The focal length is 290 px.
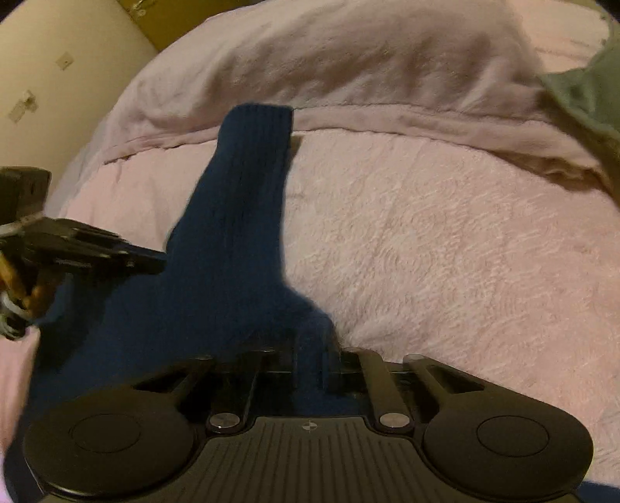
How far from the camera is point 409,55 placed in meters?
0.162

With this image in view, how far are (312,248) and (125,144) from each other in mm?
430

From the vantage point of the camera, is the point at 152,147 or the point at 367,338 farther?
the point at 152,147

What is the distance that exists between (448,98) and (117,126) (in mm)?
503

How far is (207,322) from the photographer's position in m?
0.169

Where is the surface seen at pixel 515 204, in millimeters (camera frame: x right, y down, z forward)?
(124, -37, 133)

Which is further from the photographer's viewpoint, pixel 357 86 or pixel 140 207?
pixel 140 207

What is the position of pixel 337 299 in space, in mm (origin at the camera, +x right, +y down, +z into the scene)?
(17, 17, 152)

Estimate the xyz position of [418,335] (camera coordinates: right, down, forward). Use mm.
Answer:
(55, 33, 128)

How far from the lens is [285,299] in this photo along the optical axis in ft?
0.519

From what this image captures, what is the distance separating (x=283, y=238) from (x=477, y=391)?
0.141 meters

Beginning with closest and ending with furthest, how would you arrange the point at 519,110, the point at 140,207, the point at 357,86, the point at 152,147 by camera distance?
1. the point at 519,110
2. the point at 357,86
3. the point at 140,207
4. the point at 152,147

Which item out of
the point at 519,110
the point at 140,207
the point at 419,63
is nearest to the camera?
the point at 519,110

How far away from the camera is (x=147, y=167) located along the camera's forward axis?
340 millimetres

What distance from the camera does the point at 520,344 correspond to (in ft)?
0.342

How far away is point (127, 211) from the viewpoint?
0.307 m

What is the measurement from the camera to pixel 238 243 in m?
0.182

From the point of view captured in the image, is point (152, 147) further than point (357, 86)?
Yes

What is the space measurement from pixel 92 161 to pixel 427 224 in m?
0.704

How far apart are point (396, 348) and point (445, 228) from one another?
7.2 cm

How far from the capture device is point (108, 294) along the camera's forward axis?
225 millimetres

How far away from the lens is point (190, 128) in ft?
1.019

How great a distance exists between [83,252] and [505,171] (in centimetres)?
34.4
